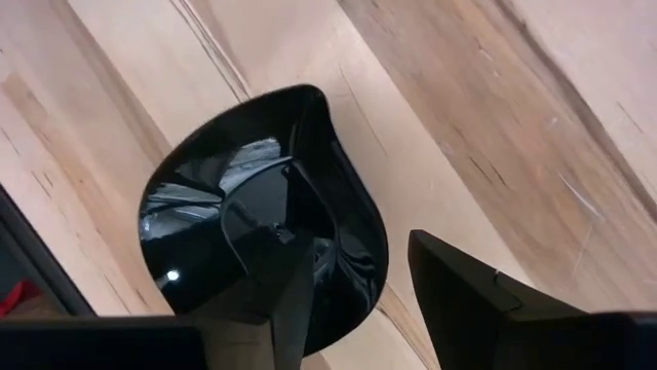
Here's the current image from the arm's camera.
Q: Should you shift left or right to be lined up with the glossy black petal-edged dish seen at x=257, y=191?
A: left
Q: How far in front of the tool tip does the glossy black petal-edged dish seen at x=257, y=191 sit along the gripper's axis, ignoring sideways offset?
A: approximately 0.3 inches
